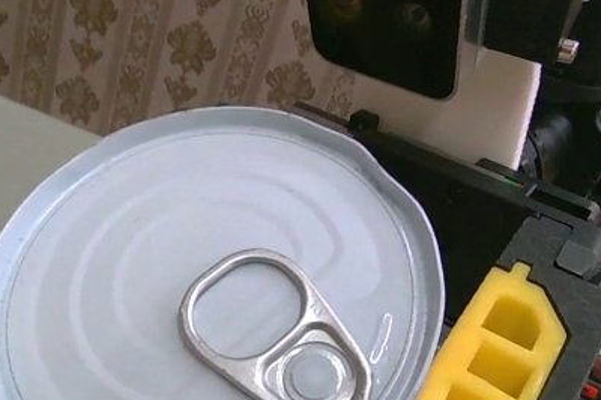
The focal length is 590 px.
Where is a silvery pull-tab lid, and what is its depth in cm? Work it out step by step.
Position in the image: (308, 379)
Edges: (234, 384), (332, 311)
Span in the image = √((332 - 234)² + (384 - 311)²) = 122 px
True span ≈ 1.8 cm
Depth = focal length × true span / span in the image = 590 × 1.8 / 122 = 8.7 cm
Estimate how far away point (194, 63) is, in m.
0.787
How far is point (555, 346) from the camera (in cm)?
11.1
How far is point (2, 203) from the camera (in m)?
0.292
